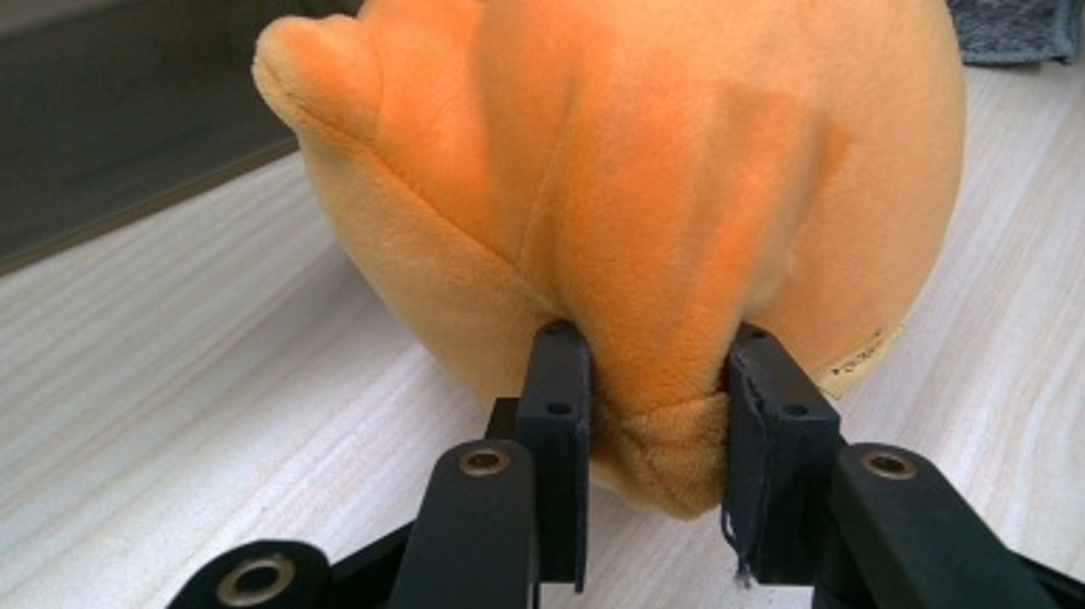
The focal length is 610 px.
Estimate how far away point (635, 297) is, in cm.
8.9
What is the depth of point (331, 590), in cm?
5.7
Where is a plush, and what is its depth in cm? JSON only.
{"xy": [658, 170], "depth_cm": 8.3}
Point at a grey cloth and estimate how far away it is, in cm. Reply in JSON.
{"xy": [1013, 32], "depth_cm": 26.4}
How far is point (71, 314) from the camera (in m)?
0.17
